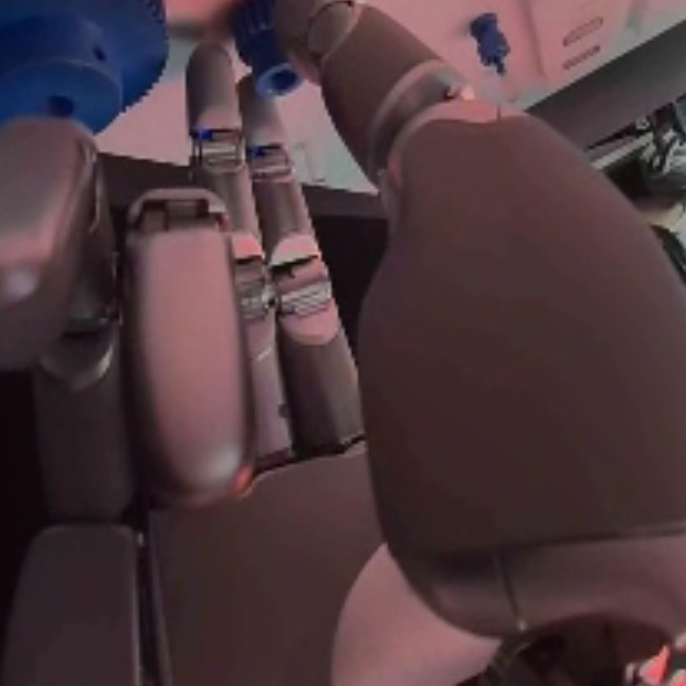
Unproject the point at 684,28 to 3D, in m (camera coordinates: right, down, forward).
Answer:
(0.279, -0.187, 0.251)

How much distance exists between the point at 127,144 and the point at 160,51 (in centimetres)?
7.0

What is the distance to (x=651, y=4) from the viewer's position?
169mm

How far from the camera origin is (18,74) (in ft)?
0.250

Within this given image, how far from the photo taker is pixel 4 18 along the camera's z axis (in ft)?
0.233

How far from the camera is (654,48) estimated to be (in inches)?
10.60

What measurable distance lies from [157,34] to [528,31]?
172mm

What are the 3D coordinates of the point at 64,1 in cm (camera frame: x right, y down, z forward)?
(-6.4, -5.5, 7.4)

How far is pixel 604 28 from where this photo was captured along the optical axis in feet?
0.603

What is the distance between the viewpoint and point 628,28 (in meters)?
0.203

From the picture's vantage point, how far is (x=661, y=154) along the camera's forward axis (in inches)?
50.24

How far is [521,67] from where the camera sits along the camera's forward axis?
0.728 feet

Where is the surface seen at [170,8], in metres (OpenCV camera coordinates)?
(-0.050, -0.072, 0.103)

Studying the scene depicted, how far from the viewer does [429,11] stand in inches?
5.66
